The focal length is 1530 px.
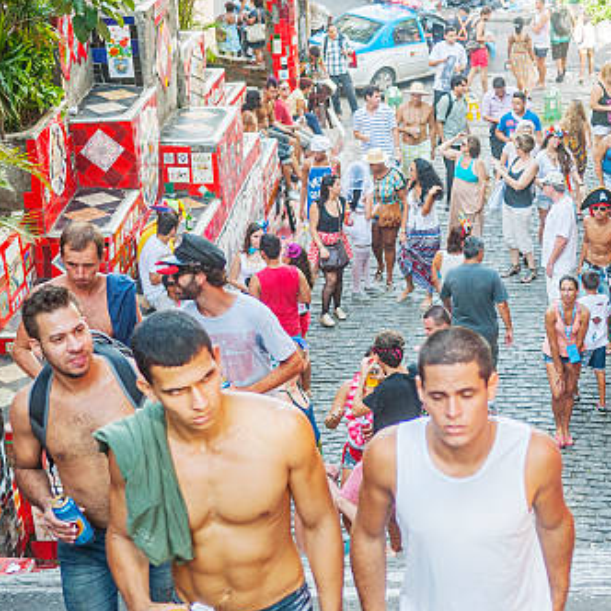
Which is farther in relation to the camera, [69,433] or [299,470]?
[69,433]

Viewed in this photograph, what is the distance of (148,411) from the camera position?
428cm

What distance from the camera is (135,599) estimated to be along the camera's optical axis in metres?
4.32

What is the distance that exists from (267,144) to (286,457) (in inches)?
602

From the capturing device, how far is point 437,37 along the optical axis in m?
26.5

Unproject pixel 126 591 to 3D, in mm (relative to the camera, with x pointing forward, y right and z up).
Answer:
(4382, -516, -822)

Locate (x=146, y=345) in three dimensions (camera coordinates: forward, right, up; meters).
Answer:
(4.10, -0.43, -0.11)

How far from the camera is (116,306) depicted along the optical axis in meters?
6.41

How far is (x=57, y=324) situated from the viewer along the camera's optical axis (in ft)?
16.6

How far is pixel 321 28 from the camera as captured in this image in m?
28.3

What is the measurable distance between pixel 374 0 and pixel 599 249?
771 inches

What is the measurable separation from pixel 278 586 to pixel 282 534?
0.47ft

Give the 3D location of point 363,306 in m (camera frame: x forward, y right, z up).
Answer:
(15.83, 0.60, -0.01)

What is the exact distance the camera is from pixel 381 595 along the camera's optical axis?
4371mm

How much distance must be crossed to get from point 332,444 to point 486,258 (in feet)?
16.5

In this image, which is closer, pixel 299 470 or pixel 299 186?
pixel 299 470

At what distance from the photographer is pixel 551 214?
1352 centimetres

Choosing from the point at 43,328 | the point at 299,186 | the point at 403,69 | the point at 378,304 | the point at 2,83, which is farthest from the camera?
the point at 403,69

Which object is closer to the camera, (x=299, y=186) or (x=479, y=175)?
(x=479, y=175)

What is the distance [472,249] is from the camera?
37.2 feet

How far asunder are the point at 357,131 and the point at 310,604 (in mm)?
13932

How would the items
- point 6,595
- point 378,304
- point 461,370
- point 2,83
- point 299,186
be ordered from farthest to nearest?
point 299,186 → point 378,304 → point 2,83 → point 6,595 → point 461,370

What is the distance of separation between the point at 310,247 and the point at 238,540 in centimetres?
1113
